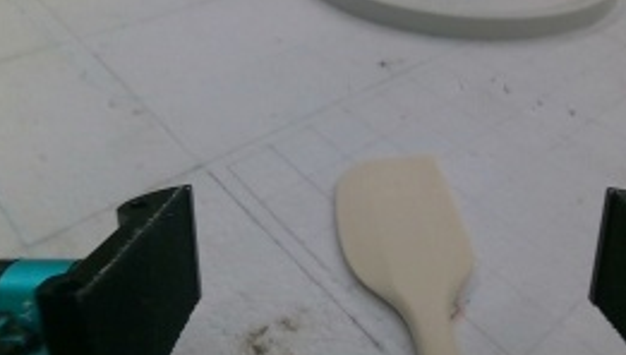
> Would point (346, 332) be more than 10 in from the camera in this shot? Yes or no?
no
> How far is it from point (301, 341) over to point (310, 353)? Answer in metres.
~0.005 m
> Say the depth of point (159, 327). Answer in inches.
It's 3.4 in away.
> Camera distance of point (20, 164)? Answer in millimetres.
Its depth is about 203 mm.
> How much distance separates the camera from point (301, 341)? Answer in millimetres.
144 mm, roughly.
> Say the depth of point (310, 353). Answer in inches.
Point (310, 353) sits about 5.6 in away.
